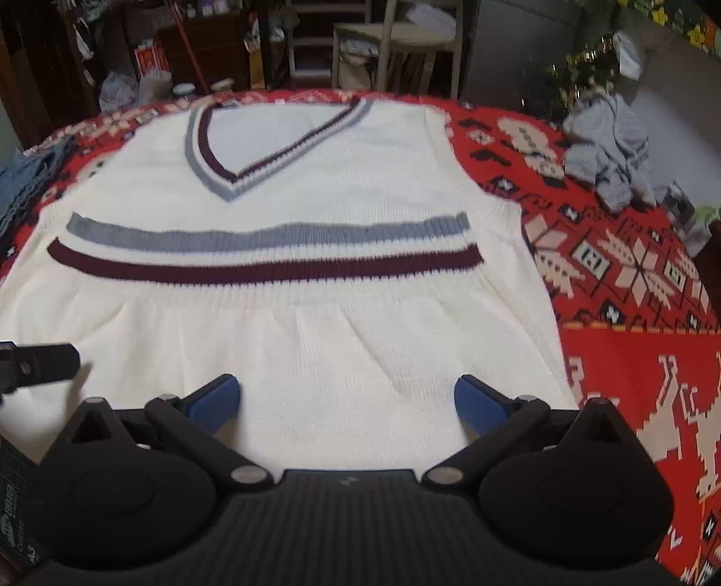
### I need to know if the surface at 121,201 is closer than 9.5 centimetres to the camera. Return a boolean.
False

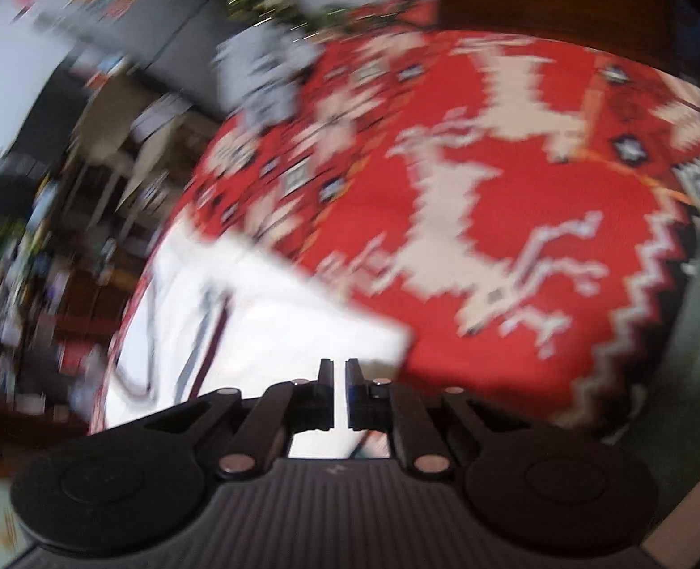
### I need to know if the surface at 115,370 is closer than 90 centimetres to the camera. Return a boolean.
True

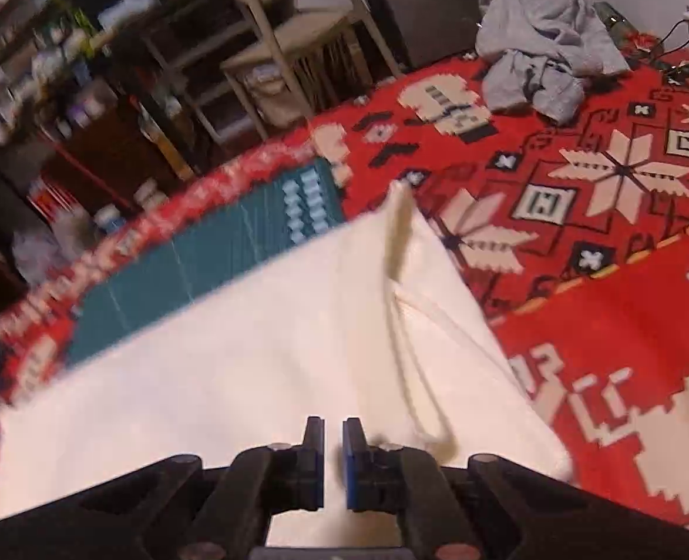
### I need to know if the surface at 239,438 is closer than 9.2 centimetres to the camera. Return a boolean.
False

